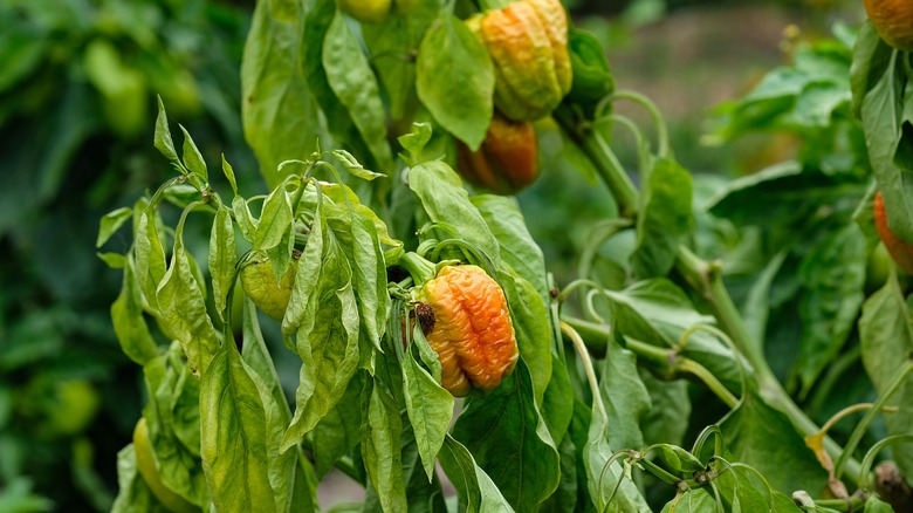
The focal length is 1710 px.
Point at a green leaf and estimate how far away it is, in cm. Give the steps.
Location: (324, 337)
Opposite edges: (294, 443), (331, 232)
Apparent size = √((331 - 294)² + (443 - 232)²) = 214 px
Real size ≈ 11.5 cm
Distance = focal length × real size / apparent size = 1710 × 11.5 / 214 = 91.9 cm
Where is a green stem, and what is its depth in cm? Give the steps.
Location: (748, 344)
Opposite edges: (680, 248), (853, 478)
Apparent size = √((853 - 680)² + (478 - 248)²) = 288 px
Real size ≈ 21.5 cm
Distance = focal length × real size / apparent size = 1710 × 21.5 / 288 = 127.7 cm
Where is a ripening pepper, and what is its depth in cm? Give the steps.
Location: (469, 328)
Opposite edges: (454, 266), (485, 390)
Apparent size = √((485 - 454)² + (390 - 266)²) = 128 px
Real size ≈ 7.2 cm
Distance = focal length × real size / apparent size = 1710 × 7.2 / 128 = 96.2 cm
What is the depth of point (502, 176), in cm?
123.5
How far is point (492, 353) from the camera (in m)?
0.963
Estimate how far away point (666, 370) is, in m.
1.141
